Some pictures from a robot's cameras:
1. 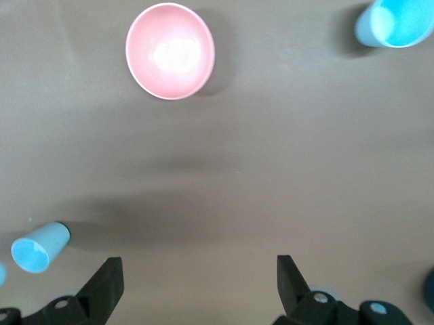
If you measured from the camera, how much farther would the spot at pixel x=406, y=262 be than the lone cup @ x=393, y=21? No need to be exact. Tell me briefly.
13 cm behind.
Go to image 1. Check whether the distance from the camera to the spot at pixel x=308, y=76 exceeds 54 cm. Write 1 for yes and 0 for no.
0
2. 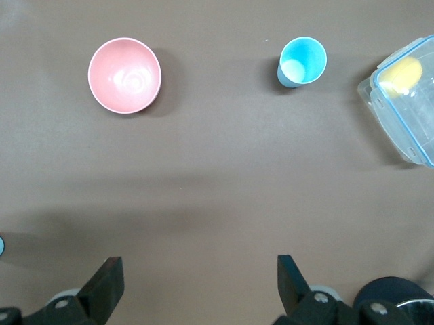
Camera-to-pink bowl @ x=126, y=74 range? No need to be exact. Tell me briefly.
Around 51 cm.
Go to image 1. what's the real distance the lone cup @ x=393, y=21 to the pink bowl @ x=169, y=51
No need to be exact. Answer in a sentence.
It comes to 34 cm.
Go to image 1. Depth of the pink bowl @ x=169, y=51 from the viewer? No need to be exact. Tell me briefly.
43 cm, roughly.
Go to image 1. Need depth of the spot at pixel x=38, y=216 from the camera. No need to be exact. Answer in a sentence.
It's roughly 58 cm from the lens.
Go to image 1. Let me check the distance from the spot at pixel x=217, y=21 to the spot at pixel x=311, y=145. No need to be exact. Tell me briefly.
Just about 26 cm.
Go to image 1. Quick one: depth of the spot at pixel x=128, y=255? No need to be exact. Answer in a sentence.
It's about 59 cm away.
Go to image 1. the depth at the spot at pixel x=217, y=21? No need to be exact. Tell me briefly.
42 cm.
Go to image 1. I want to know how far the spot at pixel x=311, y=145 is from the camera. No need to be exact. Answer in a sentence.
That's 46 cm.
